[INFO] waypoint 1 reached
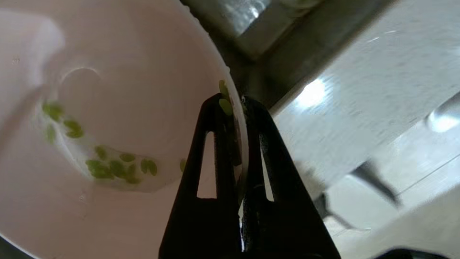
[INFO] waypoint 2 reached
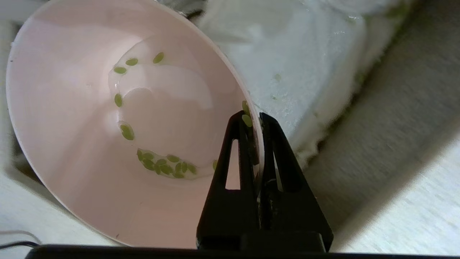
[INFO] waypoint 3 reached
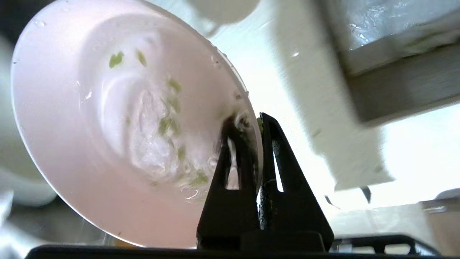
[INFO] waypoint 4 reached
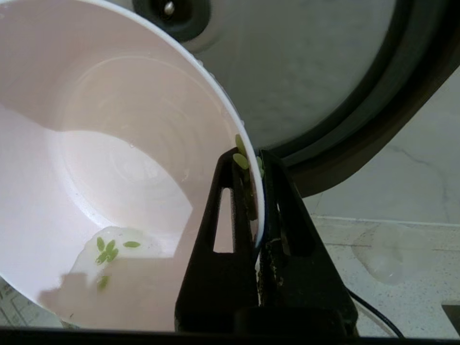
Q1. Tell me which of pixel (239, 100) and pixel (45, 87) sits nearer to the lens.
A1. Pixel (45, 87)

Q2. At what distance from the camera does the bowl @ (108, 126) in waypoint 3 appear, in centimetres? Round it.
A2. 17cm

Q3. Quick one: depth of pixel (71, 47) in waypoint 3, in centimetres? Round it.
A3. 14cm

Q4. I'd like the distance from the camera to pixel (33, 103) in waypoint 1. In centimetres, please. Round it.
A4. 17cm

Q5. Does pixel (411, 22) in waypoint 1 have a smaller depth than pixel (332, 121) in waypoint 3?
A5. Yes

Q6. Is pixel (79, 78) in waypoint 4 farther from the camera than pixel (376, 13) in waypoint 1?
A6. No

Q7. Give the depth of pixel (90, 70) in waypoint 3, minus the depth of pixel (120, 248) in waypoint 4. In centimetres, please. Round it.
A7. -3cm

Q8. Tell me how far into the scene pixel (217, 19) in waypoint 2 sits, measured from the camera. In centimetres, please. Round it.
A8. 39cm

